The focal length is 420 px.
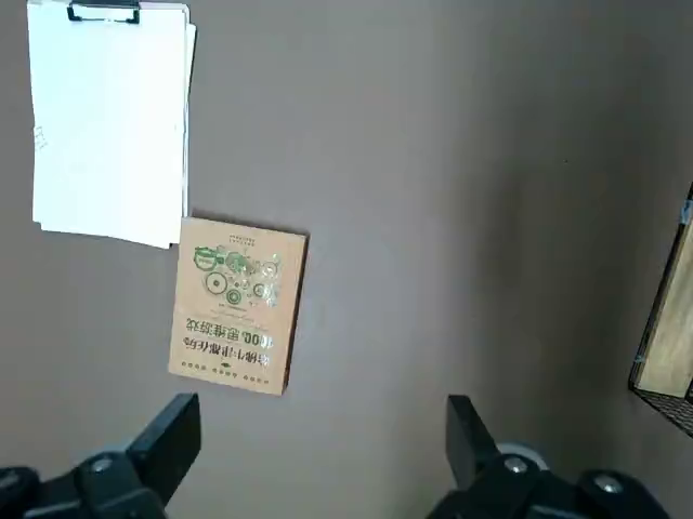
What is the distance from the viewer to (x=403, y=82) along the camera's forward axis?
528 mm

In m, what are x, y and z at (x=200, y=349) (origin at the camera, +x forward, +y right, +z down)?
(0.599, -0.211, 0.121)

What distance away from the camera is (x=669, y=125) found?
507mm

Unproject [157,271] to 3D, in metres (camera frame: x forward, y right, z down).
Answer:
(0.599, -0.273, 0.009)

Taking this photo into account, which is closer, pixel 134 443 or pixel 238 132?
pixel 134 443

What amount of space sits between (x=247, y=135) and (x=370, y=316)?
295 mm

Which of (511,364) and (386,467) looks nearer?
(511,364)

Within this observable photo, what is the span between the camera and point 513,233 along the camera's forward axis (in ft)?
1.791

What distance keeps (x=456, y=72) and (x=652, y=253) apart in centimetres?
34.1

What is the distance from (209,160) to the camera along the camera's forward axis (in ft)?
1.860

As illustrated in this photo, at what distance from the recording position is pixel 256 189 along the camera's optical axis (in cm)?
56.8

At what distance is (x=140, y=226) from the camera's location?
590mm

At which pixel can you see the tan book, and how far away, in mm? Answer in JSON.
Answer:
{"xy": [238, 306], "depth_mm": 581}

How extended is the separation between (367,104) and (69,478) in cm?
51.6

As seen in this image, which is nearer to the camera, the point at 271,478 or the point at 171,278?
the point at 171,278

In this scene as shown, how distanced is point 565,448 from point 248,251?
0.522 metres

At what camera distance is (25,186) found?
1.959 ft

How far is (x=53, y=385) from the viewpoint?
0.647 m
